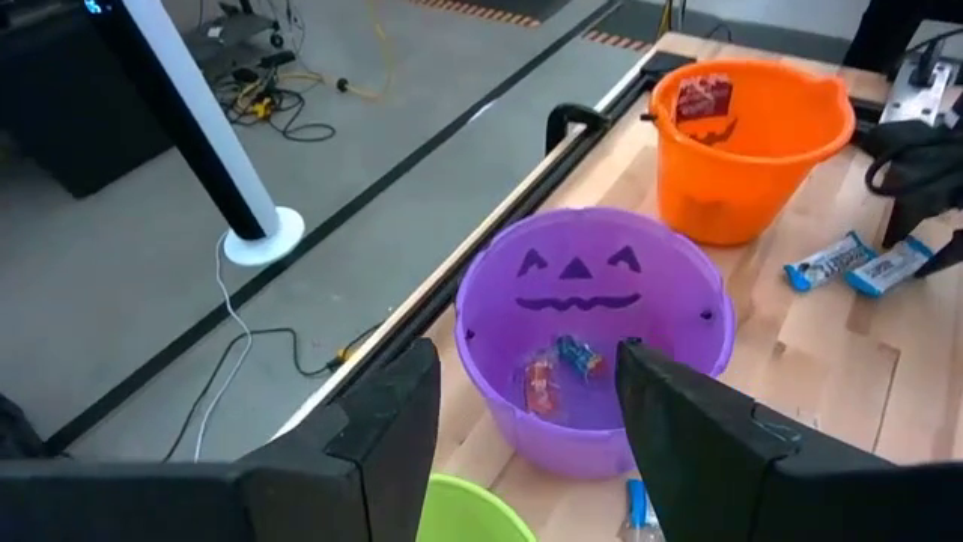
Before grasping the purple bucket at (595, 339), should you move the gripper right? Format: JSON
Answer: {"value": true}
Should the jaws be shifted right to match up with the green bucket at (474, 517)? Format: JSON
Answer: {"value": false}
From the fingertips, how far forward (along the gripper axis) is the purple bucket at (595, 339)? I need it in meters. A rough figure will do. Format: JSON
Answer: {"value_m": 0.29}
